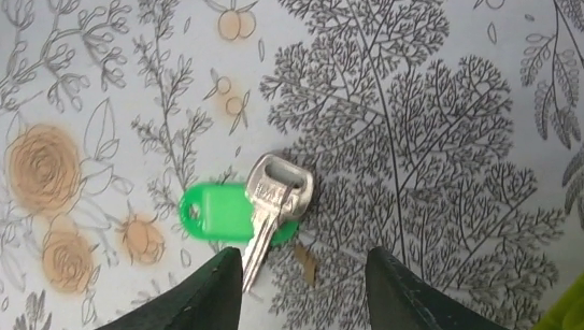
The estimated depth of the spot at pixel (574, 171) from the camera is 14.5 cm.
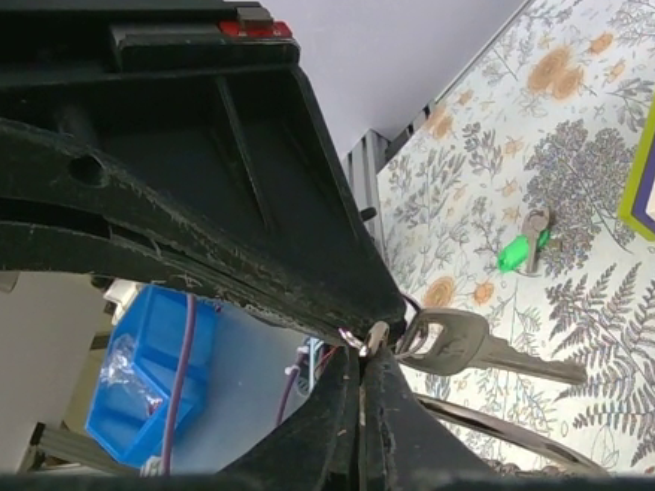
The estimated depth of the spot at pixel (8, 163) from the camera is 15.4 cm.
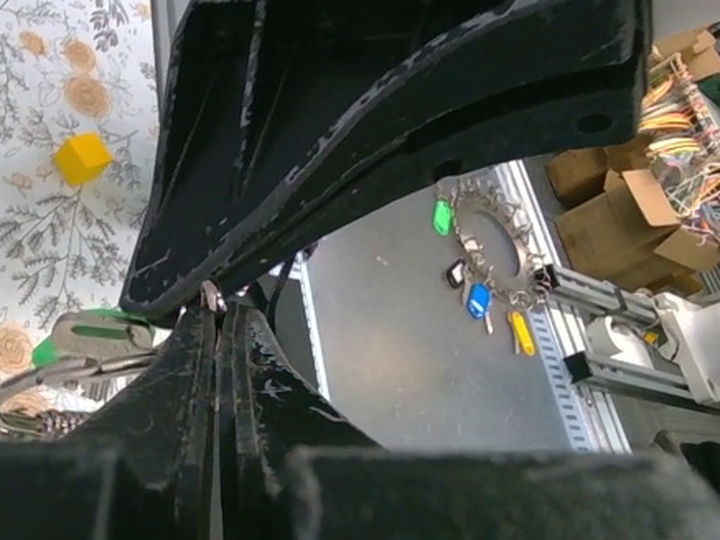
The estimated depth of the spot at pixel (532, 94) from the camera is 15.8 cm.
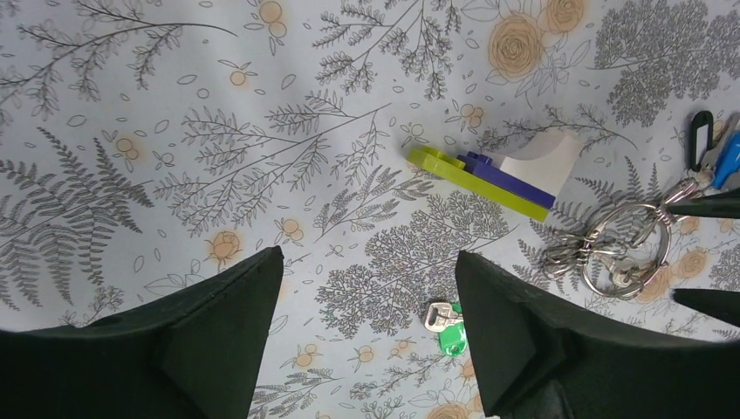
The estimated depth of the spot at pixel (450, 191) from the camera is 26.7 cm.
